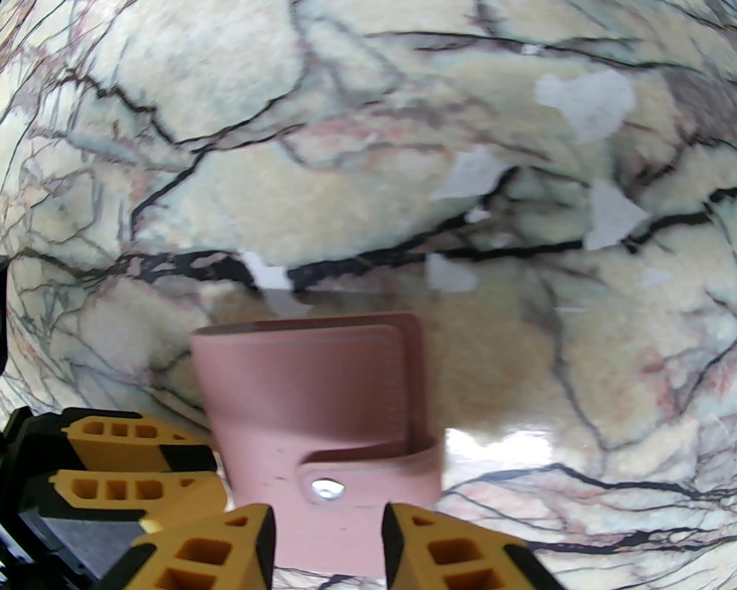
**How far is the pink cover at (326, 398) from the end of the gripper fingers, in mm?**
30 millimeters.

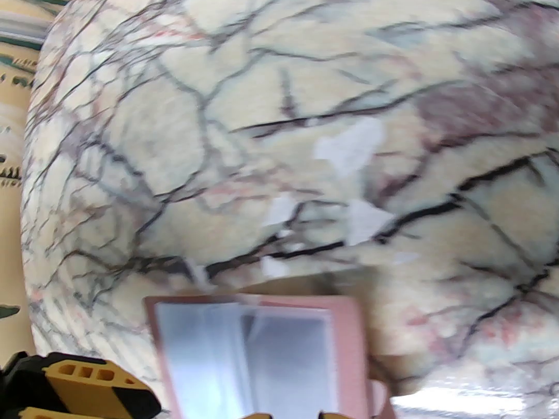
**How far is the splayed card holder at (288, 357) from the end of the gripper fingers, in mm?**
74 millimeters.

